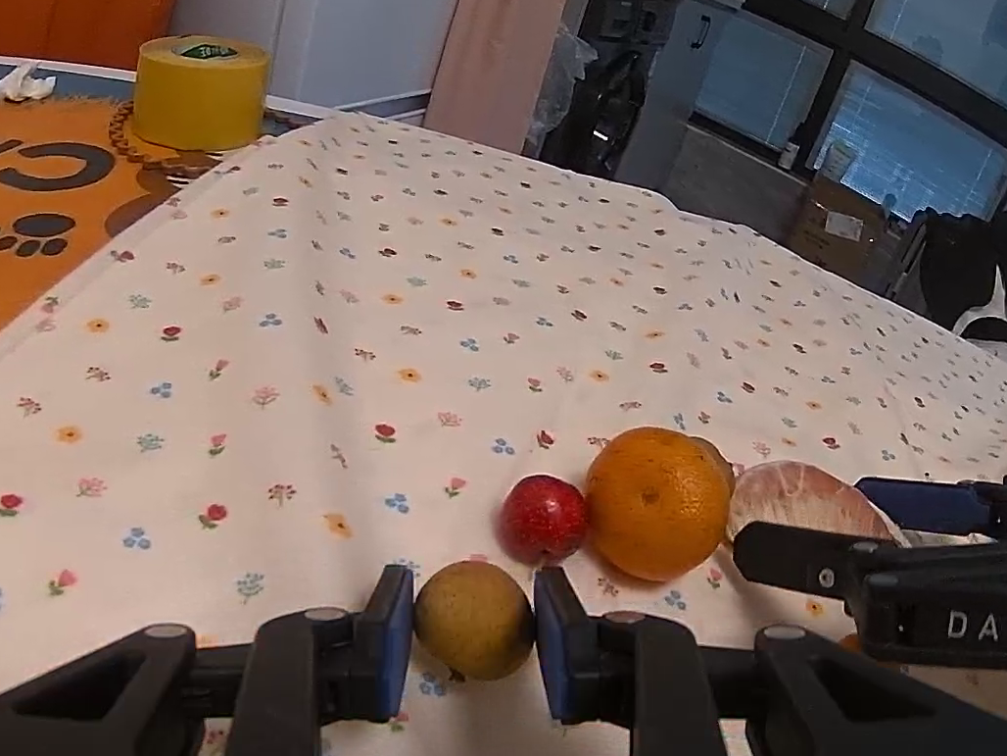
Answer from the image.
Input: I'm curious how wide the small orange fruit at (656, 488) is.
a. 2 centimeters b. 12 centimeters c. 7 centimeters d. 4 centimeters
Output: d
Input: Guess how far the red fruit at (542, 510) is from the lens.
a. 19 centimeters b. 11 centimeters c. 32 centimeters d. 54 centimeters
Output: a
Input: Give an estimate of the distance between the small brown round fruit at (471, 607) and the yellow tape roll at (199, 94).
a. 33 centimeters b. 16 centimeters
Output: a
